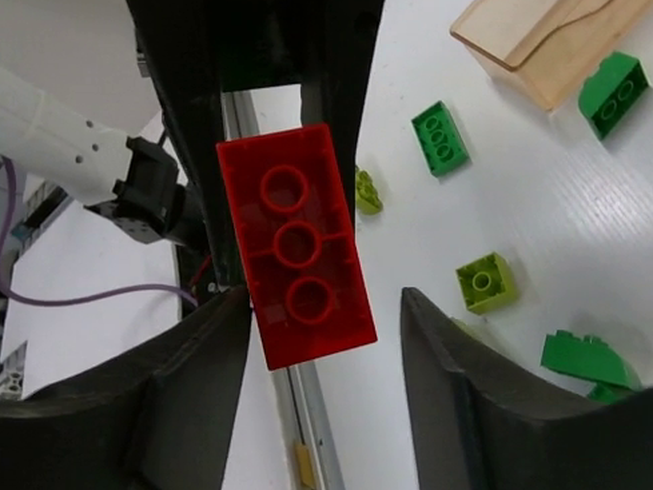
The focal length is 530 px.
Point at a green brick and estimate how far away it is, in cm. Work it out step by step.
Position in the image: (613, 90)
Endpoints: (587, 120), (638, 59)
Span in pixels = √((638 - 587)² + (120 - 59)²) = 80 px
True span ≈ 4.8 cm
Depth = focal length × true span / span in pixels = 530 × 4.8 / 80 = 31.8 cm
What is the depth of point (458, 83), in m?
0.460
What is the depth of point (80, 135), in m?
0.444
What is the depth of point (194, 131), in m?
0.156
